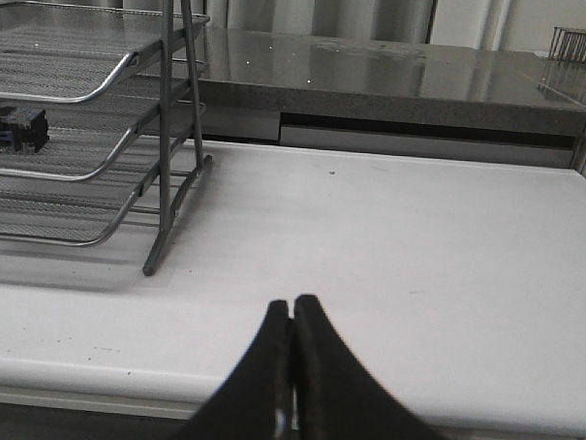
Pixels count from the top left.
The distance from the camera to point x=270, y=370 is 3.2 in.
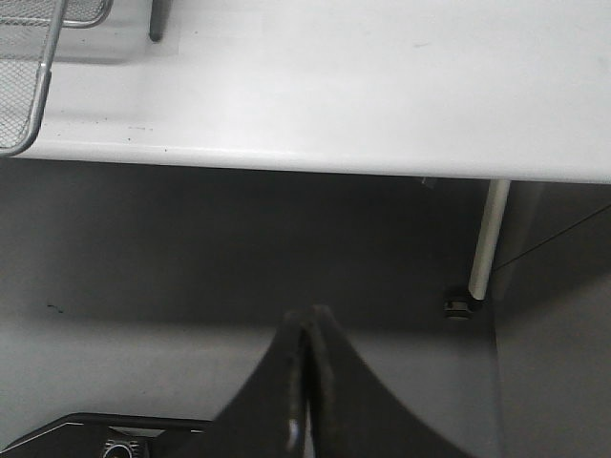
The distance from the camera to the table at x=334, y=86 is 16.7 in.
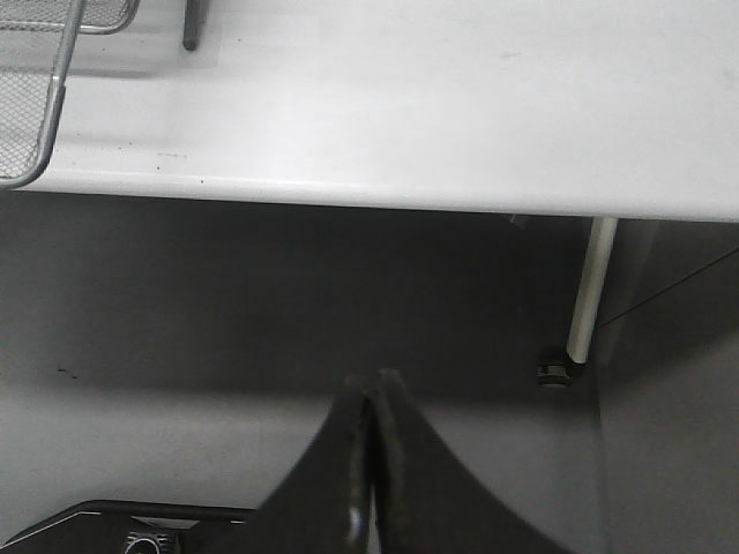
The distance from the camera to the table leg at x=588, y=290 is 35.4 in.
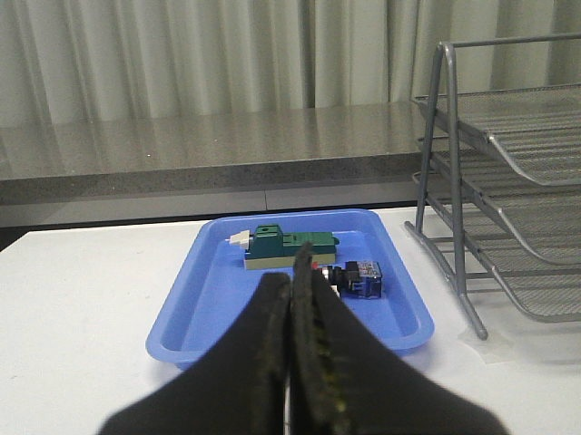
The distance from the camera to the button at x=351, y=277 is 19.4 in.
